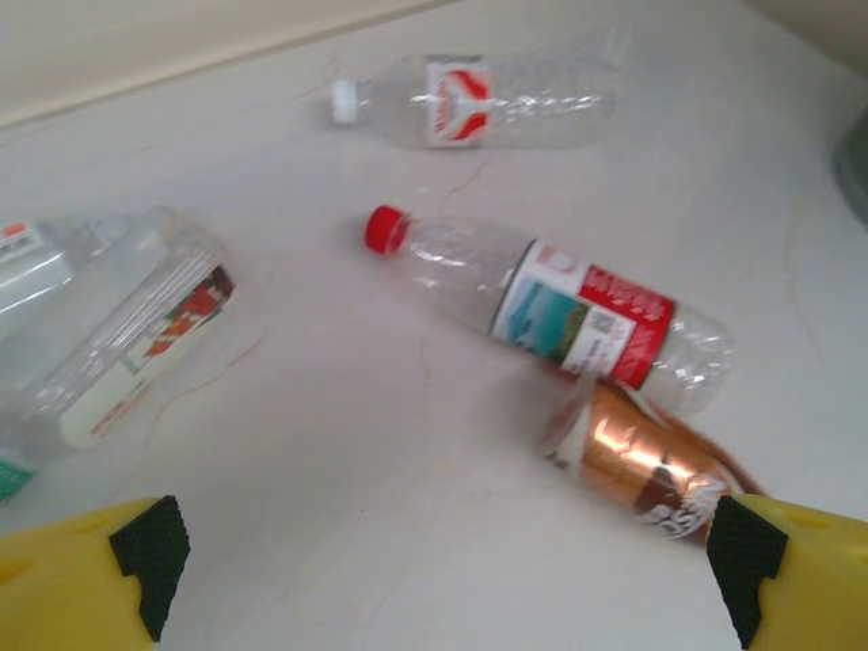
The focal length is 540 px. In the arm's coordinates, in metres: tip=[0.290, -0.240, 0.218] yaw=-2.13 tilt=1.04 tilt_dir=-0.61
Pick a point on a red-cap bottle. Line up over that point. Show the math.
Red-cap bottle: pixel (549, 304)
Spot straight below the gripper: (412, 622)
Offset right in the picture ≈ 0.072 m
Offset up in the picture ≈ 0.152 m
Picture right, in the arm's axes = (cos(yaw), sin(yaw)) = (cos(-2.13), sin(-2.13)) = (-0.531, -0.848)
Picture up, in the arm's axes = (-sin(yaw), cos(yaw)) = (0.848, -0.531)
Move = offset right × picture right + offset up × picture up = 0.072 × (-0.531, -0.848) + 0.152 × (0.848, -0.531) = (0.091, -0.142) m
Target = tip + move = (0.290, -0.240) + (0.091, -0.142) = (0.381, -0.382) m
Length of the move = √(0.091² + (-0.142)²) = 0.169 m
Already lined up (within 0.02 m)? 0.169 ≥ 0.02, so no
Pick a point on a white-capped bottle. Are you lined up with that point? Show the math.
White-capped bottle: pixel (475, 102)
Spot straight below the gripper: (412, 622)
Offset right in the picture ≈ 0.039 m
Offset up in the picture ≈ 0.331 m
Picture right, in the arm's axes = (cos(yaw), sin(yaw)) = (cos(-2.13), sin(-2.13)) = (-0.531, -0.848)
Picture up, in the arm's axes = (-sin(yaw), cos(yaw)) = (0.848, -0.531)
Move = offset right × picture right + offset up × picture up = 0.039 × (-0.531, -0.848) + 0.331 × (0.848, -0.531) = (0.260, -0.209) m
Target = tip + move = (0.290, -0.240) + (0.260, -0.209) = (0.550, -0.449) m
Length of the move = √(0.260² + (-0.209)²) = 0.334 m
Lined up (within 0.02 m)? 0.334 ≥ 0.02, so no
